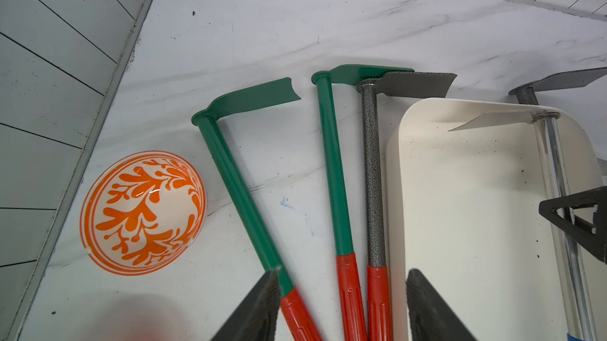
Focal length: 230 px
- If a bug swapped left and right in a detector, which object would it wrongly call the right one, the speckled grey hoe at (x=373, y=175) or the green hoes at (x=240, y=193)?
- the green hoes
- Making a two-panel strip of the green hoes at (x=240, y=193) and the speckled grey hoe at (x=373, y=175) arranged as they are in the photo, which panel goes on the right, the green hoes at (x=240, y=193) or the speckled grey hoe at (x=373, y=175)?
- the speckled grey hoe
